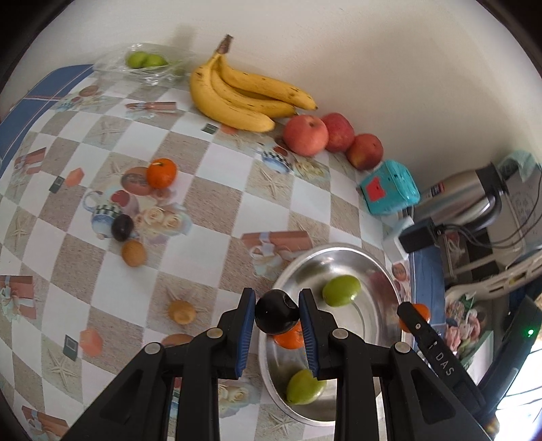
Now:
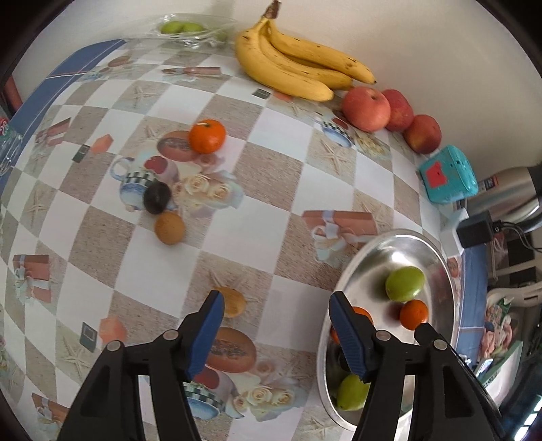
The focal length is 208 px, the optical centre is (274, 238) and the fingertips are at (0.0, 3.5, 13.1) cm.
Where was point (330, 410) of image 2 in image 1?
[283, 406]
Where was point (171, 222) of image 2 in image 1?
[134, 248]
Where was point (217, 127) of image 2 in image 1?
[169, 165]
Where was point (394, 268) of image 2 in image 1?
[330, 277]
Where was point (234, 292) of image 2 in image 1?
[186, 304]
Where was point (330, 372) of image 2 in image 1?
[277, 370]
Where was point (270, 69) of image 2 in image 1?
[218, 105]
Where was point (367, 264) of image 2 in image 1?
[303, 275]
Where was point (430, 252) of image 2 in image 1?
[366, 261]
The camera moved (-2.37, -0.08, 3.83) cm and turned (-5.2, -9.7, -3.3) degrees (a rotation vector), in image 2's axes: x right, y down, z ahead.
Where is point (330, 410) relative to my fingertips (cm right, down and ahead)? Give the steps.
Same point in image 1: (283, 406)
Lens distortion: too large to triangulate
Estimated depth ~ 12.7 cm
Right of the camera ~ 4.8 cm
Down from the camera ~ 14.6 cm
From the fingertips = (right, down, depth) - fingertips = (4.8, 14.6, 12.7) - (0.0, 3.5, 13.1) = (4.8, 11.1, -0.4) cm
Between the fingers? no
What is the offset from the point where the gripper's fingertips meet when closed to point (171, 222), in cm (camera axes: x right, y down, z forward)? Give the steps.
Same point in image 1: (134, 248)
Lens distortion: too large to triangulate
Estimated depth ~ 14.4 cm
Right of the camera ~ -7.9 cm
Down from the camera ~ -1.2 cm
From the fingertips = (right, down, depth) - fingertips = (-7.9, -1.2, 14.4) - (0.0, 3.5, 13.1) = (-7.9, -4.7, 1.3) cm
Between the fingers? no
